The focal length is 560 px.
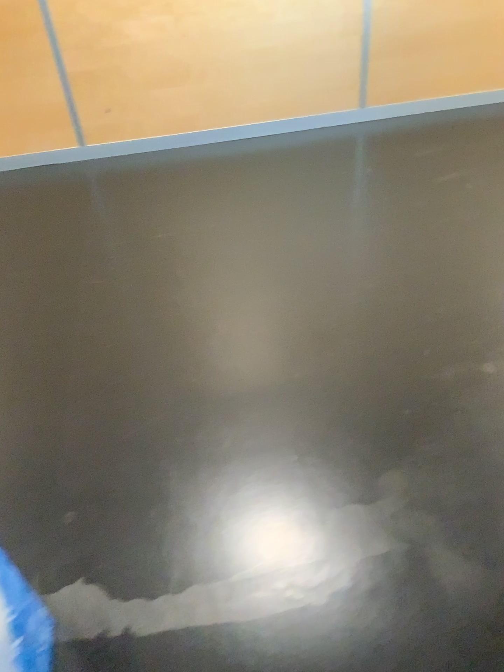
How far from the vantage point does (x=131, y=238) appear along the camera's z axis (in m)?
2.54

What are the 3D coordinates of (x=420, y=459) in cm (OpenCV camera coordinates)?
(47, 36, 154)

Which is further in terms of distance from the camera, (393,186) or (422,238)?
(393,186)

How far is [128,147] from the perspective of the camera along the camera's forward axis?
322cm

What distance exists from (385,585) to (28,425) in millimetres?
1142

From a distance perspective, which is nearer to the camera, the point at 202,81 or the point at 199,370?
the point at 199,370

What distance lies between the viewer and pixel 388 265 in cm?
224

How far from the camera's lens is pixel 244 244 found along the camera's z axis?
7.98ft

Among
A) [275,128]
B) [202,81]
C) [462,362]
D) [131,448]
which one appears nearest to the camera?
[131,448]

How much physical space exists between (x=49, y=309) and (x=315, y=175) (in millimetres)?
1506

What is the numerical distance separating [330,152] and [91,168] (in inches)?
53.2

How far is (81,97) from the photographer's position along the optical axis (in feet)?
9.91

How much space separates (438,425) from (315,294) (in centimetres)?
72

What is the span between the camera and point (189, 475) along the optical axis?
156cm

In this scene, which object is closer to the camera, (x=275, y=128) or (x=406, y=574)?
(x=406, y=574)

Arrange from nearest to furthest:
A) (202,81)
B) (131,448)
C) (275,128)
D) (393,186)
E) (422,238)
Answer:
(131,448) → (422,238) → (393,186) → (202,81) → (275,128)

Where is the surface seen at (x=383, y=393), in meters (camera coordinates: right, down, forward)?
(0.41, 0.20, 1.73)

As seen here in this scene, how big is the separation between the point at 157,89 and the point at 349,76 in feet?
3.56

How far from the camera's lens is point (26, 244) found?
257cm

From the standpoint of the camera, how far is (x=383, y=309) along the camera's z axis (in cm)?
204

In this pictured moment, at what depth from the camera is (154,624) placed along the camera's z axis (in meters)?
1.27

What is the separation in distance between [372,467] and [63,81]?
2578 mm

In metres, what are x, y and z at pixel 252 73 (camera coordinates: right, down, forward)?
(0.01, -1.41, 3.08)
